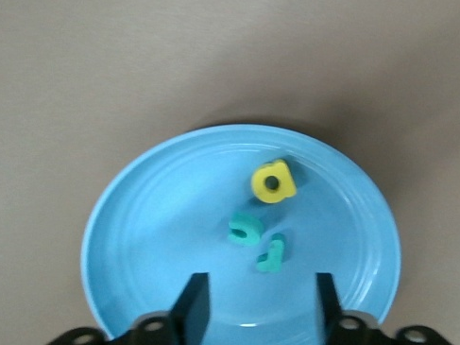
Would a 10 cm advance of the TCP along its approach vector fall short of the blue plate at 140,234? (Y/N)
N
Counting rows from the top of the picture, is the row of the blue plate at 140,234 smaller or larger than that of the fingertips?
smaller
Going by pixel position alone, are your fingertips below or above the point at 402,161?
below
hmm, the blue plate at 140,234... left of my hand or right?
left
